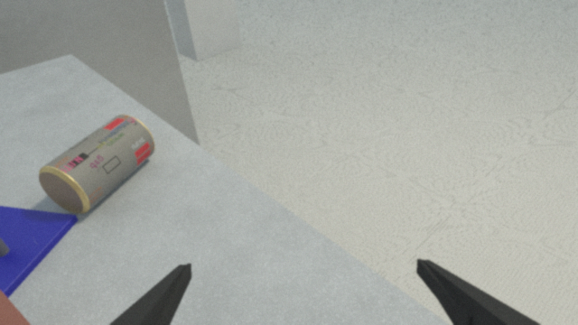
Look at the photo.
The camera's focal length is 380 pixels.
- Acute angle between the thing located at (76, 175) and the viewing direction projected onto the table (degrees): 25
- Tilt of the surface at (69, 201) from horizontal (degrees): 90
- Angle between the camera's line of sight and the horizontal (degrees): 37
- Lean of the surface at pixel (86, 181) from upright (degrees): 23
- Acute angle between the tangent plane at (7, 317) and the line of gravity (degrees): 0
